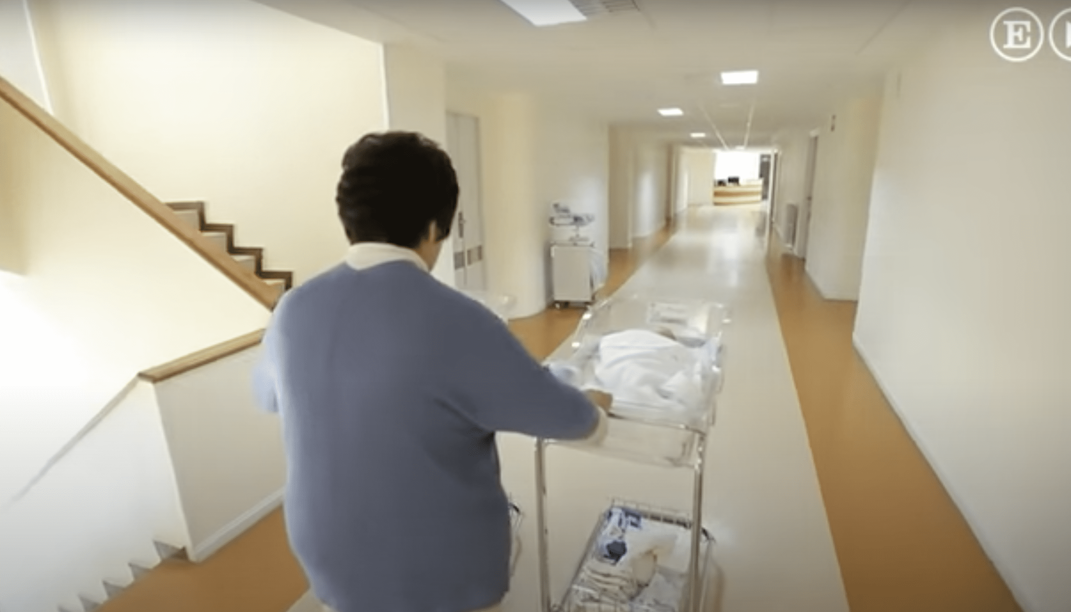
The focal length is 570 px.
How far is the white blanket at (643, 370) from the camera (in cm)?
172.5
